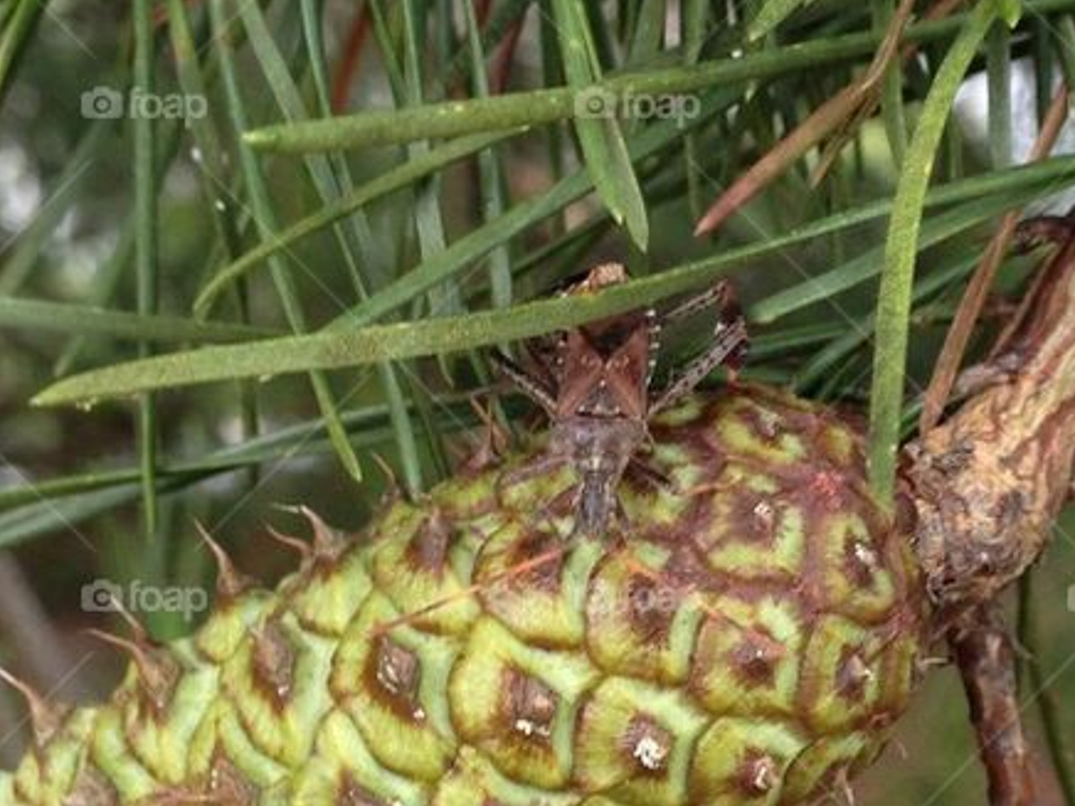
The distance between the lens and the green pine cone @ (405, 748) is 21.5 cm.
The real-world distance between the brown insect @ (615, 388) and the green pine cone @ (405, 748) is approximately 2.8 cm.
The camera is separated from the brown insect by 21.8 cm.
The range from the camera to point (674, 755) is 21.1 cm.
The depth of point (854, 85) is 22.6 cm.
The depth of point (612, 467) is 21.5 cm.
